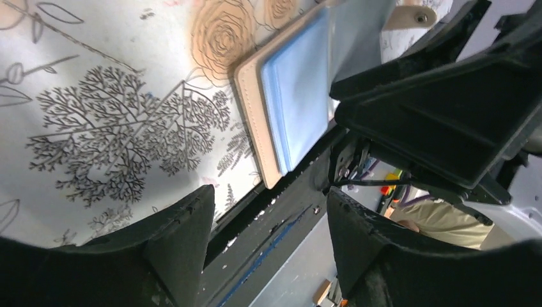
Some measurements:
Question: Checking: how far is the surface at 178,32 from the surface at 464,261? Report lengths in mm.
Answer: Roughly 114 millimetres.

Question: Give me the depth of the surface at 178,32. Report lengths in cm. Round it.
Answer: I'd say 11 centimetres.

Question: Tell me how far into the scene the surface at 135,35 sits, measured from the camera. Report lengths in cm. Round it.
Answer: Depth: 10 centimetres.

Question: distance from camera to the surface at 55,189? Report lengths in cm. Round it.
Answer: Roughly 10 centimetres.

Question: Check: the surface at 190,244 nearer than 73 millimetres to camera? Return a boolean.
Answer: false

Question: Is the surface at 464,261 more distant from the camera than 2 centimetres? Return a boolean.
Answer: true

